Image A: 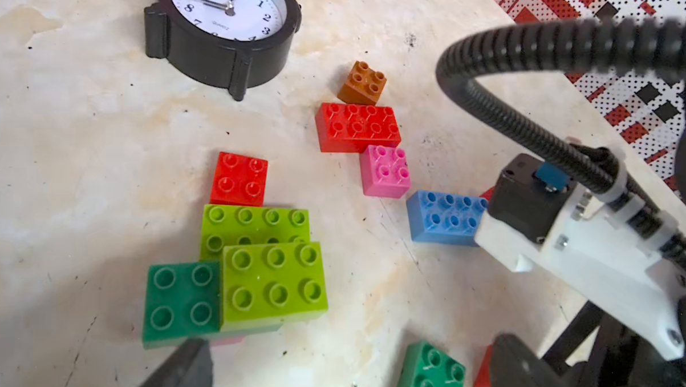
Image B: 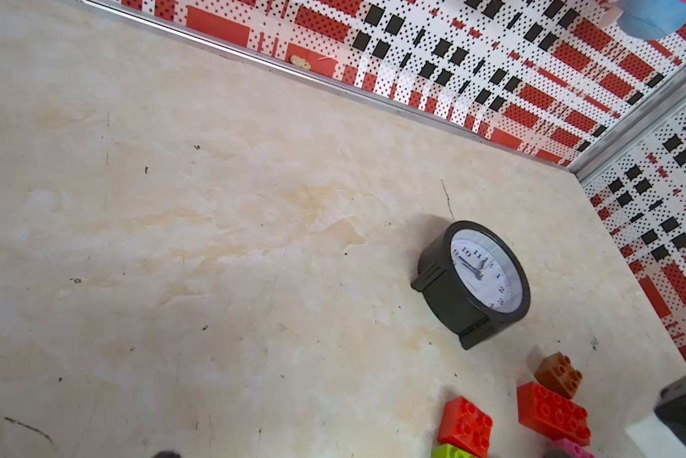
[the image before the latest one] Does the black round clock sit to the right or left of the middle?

left

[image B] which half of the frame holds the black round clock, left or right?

right

